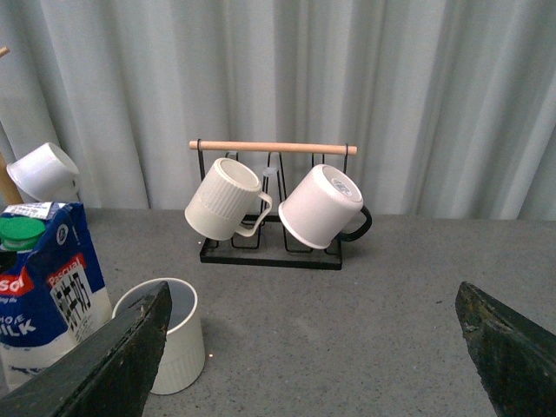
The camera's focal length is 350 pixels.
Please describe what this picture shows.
Two pale mugs hang on a black rack on a grey surface in front of a light curtain, with a white cup, a blue and white carton with a green cap, and another white mug towards the left.
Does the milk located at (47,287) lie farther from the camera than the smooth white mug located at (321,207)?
no
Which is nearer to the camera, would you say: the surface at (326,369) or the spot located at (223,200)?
the surface at (326,369)
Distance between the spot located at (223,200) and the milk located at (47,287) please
24.5 centimetres
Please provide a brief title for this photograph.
Mugs and Carton on Grey Tabletop
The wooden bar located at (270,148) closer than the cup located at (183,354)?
no
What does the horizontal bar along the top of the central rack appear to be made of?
Light-coloured wood
